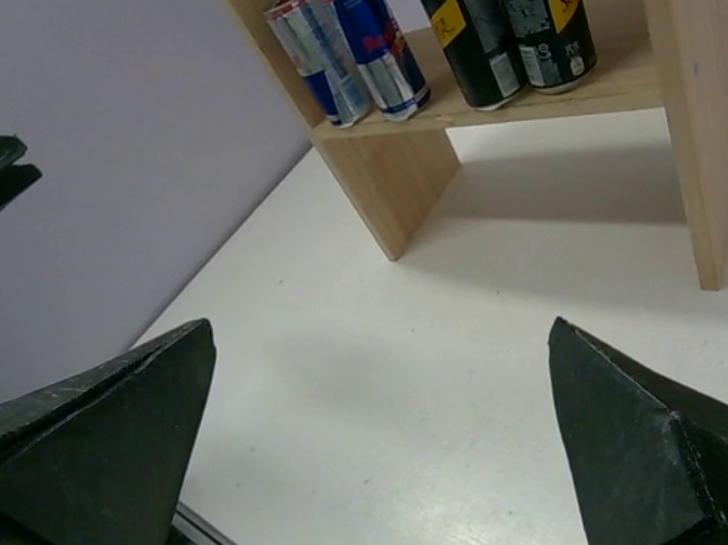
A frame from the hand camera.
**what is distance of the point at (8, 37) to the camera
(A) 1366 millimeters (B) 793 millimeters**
(B) 793 millimeters

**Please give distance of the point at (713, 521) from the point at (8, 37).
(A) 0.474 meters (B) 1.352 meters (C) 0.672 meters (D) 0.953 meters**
(D) 0.953 meters

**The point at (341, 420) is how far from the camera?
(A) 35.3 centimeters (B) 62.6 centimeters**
(B) 62.6 centimeters

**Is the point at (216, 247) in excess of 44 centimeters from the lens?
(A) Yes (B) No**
(A) Yes

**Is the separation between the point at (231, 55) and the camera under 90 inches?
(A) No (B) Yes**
(B) Yes

